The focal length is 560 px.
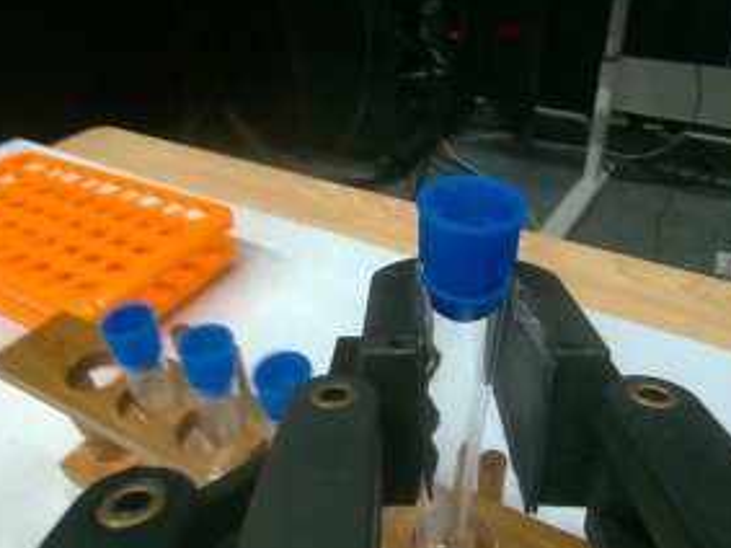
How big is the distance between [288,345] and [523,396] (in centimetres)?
27.8

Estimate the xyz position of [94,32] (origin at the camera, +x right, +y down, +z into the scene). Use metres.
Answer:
(-0.642, -0.576, 1.383)

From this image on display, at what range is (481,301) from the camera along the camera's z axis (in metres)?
0.07

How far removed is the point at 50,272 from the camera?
1.134 feet

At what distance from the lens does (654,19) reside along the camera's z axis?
5.257 ft

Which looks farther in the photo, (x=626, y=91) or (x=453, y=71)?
(x=453, y=71)

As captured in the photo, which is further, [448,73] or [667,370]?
[448,73]

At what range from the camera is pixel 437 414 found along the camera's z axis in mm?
84

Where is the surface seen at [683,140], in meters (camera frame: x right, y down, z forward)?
(1.091, -0.457, 1.846)

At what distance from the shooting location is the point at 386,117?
165.0 cm

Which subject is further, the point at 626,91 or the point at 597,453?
the point at 626,91

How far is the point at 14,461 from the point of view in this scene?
0.974 feet

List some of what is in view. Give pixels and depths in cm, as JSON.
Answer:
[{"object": "wooden rack", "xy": [52, 358], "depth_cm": 23.0}]

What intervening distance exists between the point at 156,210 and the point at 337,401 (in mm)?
360

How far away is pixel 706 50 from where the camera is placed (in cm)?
157.9

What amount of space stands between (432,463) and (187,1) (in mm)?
1655

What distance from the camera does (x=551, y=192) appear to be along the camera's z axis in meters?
1.70

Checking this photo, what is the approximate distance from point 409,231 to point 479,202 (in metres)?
0.40
